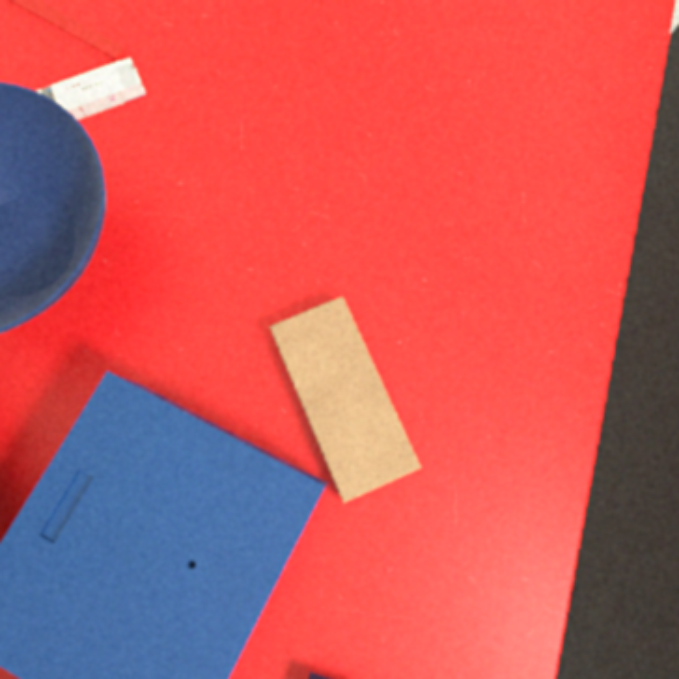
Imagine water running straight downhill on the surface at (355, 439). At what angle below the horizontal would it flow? 0°
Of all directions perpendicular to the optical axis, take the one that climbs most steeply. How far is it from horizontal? 14°
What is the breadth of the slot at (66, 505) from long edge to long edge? 10 mm
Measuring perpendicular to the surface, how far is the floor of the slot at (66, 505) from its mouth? 3 mm
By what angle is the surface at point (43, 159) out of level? 48°
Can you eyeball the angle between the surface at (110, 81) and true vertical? 89°
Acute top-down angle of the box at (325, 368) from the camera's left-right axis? 66°
